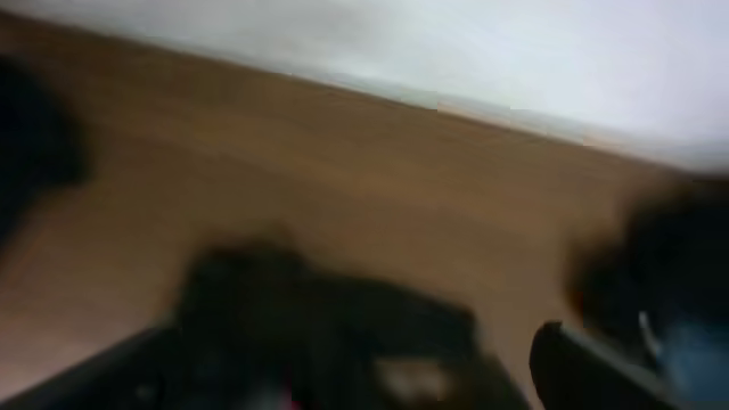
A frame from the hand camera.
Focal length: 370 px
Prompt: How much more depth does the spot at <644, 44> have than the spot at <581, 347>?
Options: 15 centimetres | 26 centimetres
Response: 26 centimetres

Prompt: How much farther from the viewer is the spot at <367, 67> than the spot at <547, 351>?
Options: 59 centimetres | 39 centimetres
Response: 39 centimetres

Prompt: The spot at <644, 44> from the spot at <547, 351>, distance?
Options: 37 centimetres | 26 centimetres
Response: 37 centimetres

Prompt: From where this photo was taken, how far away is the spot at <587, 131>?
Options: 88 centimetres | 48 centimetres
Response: 48 centimetres

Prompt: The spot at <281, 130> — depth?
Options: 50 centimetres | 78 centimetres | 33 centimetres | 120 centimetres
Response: 50 centimetres

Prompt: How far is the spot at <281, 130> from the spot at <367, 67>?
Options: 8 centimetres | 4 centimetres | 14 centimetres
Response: 14 centimetres

